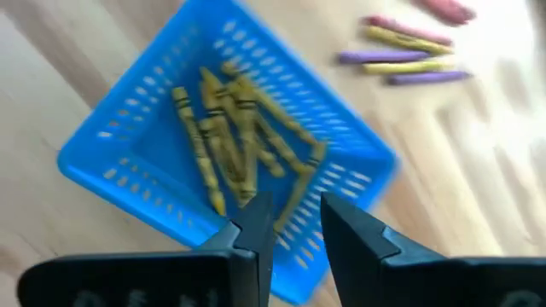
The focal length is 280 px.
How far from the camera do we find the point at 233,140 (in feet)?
0.63

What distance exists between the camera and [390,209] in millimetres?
252

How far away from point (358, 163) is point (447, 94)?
0.14 m

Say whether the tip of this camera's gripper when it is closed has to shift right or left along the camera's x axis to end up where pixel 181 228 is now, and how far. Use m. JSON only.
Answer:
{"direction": "left", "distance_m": 0.060}

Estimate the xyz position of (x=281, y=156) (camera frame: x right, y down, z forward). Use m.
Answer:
(0.003, 0.002, 0.207)

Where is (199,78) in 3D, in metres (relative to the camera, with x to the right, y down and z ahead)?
(-0.052, -0.050, 0.183)

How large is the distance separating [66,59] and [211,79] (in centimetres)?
8.4

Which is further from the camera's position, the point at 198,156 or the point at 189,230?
the point at 198,156

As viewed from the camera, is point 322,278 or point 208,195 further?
point 208,195

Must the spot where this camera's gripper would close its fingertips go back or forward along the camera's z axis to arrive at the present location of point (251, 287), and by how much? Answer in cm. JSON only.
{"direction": "back", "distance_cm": 5.6}

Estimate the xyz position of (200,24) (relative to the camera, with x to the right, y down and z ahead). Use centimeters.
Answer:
(-4.1, -6.8, 14.5)

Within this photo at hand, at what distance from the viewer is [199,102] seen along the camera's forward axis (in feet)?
0.61

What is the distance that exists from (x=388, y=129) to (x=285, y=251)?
13.6 cm

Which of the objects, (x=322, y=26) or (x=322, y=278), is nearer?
(x=322, y=278)

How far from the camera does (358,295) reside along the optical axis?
0.07m

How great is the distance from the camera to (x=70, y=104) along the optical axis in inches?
6.51

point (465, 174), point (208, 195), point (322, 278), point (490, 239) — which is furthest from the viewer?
point (490, 239)

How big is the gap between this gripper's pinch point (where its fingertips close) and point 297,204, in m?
0.10

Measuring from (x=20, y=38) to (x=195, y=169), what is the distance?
0.12 meters

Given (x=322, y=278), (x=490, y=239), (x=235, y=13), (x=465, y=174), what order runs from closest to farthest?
(x=235, y=13), (x=322, y=278), (x=465, y=174), (x=490, y=239)

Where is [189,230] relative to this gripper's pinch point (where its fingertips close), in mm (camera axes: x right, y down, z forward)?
(-57, 22, 37)

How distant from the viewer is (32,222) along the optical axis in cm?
16.6

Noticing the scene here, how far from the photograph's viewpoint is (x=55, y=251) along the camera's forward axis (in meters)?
0.17

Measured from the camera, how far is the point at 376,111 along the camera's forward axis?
23.5 centimetres

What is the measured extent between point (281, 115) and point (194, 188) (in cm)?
8.0

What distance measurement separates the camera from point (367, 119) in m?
0.23
